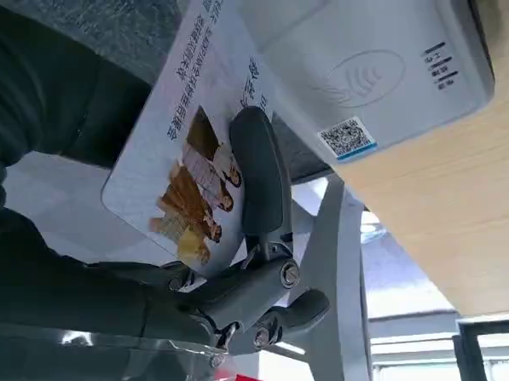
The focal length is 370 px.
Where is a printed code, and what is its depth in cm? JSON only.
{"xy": [346, 138], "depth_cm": 17.9}
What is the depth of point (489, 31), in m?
0.16
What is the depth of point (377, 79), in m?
0.15
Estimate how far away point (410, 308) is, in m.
2.94
